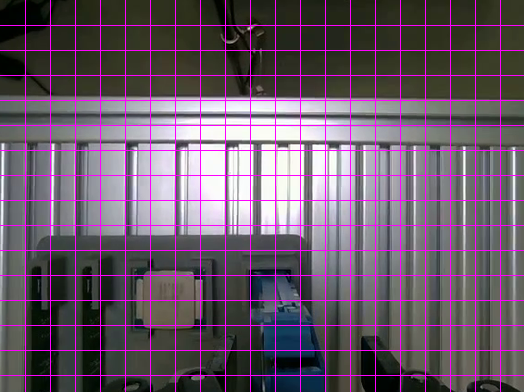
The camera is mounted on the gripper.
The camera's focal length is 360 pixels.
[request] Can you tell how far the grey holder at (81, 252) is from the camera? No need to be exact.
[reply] 273 millimeters
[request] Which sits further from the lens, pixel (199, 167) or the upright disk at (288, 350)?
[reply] pixel (199, 167)
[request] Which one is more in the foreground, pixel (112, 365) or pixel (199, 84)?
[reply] pixel (112, 365)
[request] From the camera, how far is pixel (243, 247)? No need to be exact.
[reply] 271 millimeters
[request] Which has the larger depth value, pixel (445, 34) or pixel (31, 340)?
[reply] pixel (445, 34)
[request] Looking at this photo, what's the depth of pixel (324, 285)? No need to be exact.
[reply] 274 millimeters
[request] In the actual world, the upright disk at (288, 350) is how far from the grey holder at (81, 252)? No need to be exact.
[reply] 217 millimeters
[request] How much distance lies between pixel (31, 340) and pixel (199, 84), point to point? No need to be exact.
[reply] 992 millimeters
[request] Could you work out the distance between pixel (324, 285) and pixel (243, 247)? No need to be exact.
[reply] 69 millimeters
